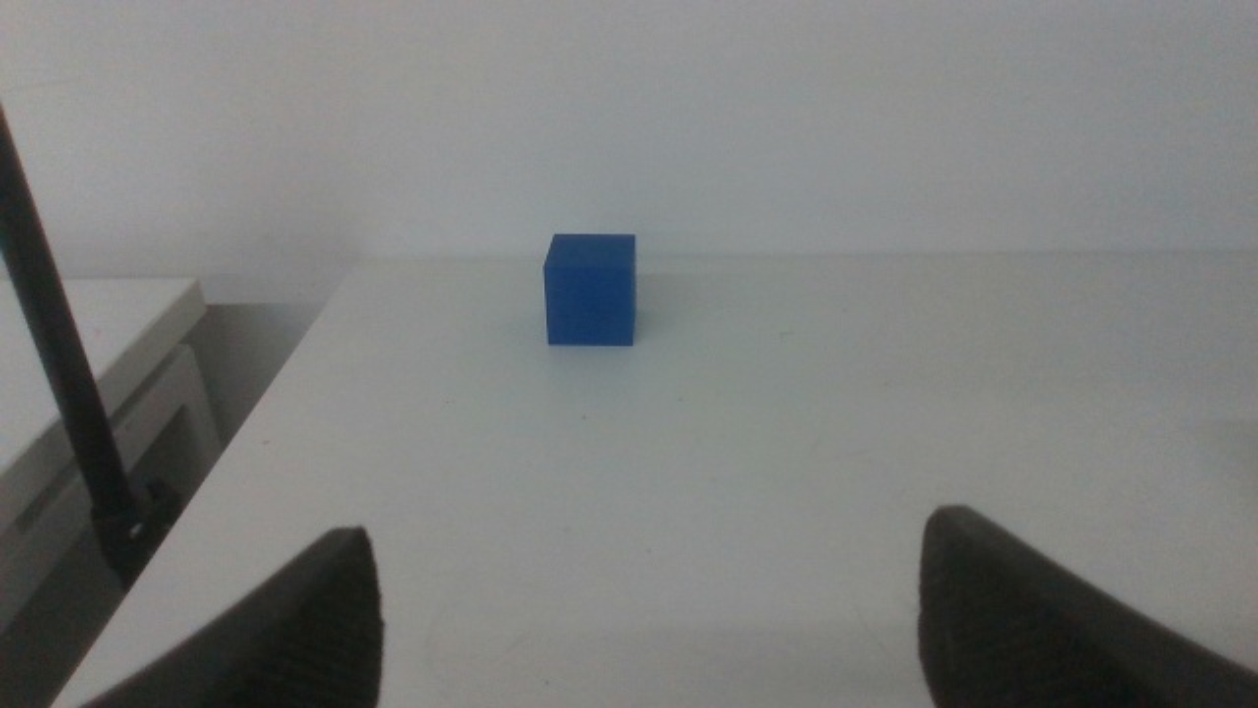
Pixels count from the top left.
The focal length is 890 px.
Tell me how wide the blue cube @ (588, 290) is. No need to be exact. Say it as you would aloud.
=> Two inches.
